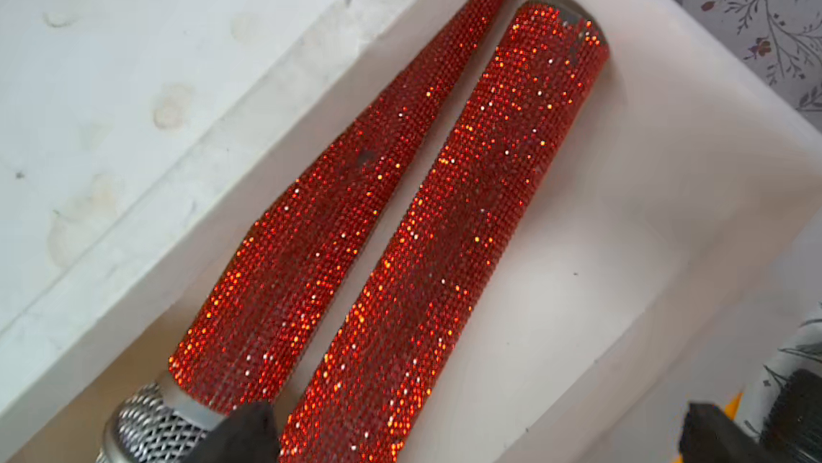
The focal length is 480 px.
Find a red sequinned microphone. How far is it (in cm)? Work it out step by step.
Location: (351, 422)
Edge pixels: (367, 280), (462, 328)
Apparent span = √((462 - 367)² + (328 - 280)²) = 106 px
True span ≈ 3.4 cm
Depth = focal length · true span / apparent span = 480 · 3.4 / 106 = 15.4 cm
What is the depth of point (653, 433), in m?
0.117
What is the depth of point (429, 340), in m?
0.153
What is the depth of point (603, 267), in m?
0.184
